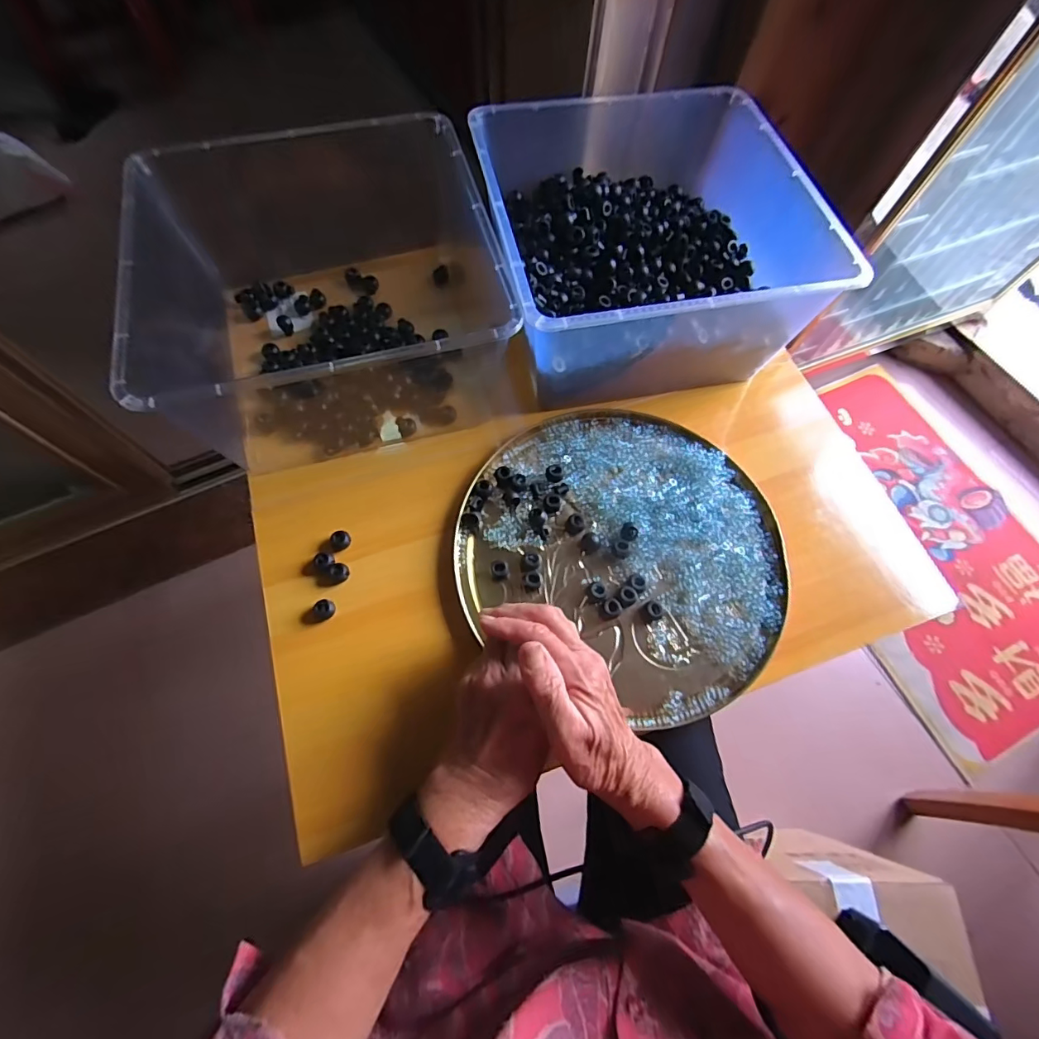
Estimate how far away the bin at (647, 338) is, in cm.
51.3
